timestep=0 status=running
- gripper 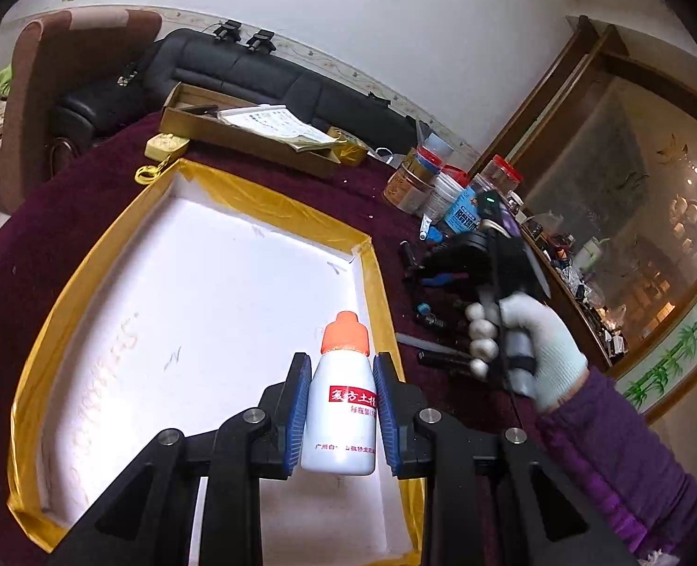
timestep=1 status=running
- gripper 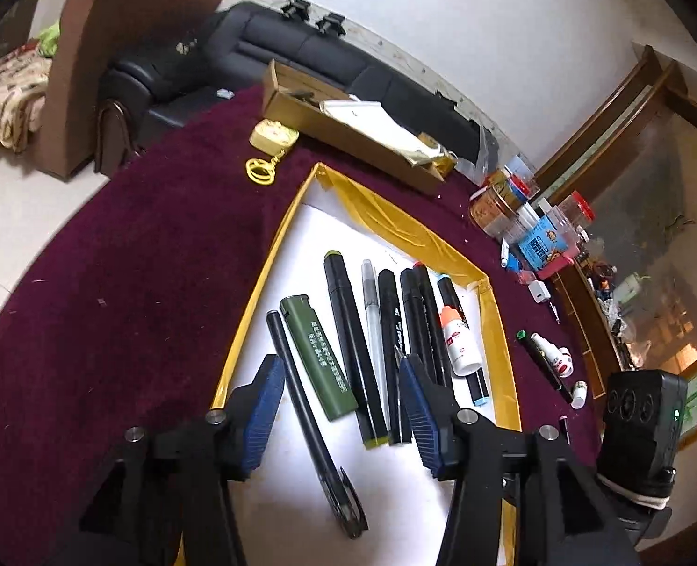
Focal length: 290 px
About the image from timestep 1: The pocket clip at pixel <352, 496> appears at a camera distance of 12.7 cm.
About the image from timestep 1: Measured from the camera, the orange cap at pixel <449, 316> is 25.8 cm away.
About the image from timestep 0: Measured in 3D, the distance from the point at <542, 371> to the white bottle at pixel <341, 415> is 19.6 cm.
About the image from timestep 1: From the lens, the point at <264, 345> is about 15.7 cm away.
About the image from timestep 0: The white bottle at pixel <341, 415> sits 8.9 cm from the camera.
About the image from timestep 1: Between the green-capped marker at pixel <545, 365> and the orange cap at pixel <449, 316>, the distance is 26.0 cm.
